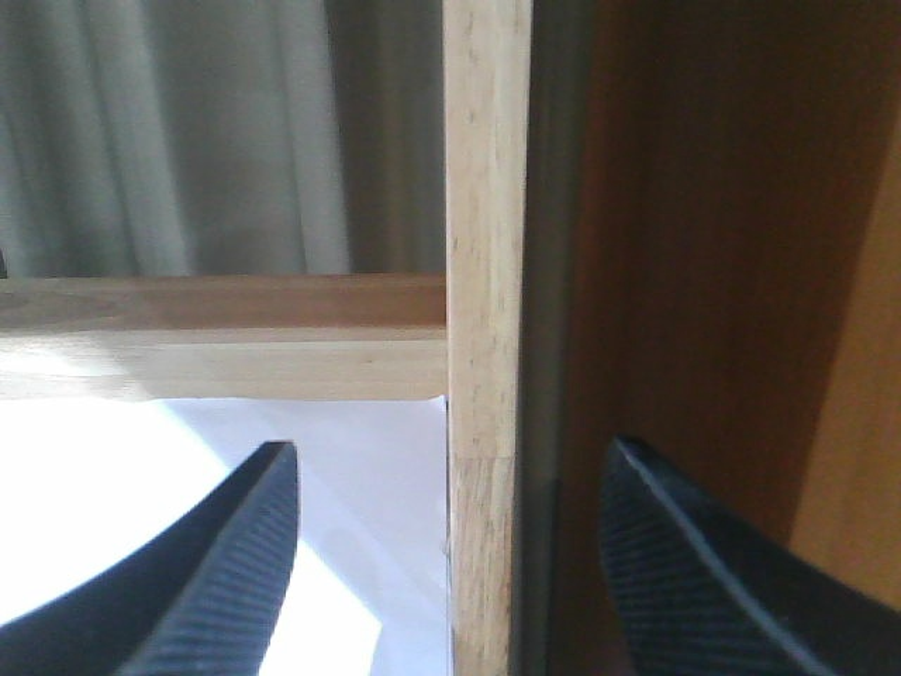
[request] From the gripper's perspective, how far above or below its aim is the upright post at x=486, y=354? A rough figure will do. Write numbers in words.
[reply] up: two centimetres
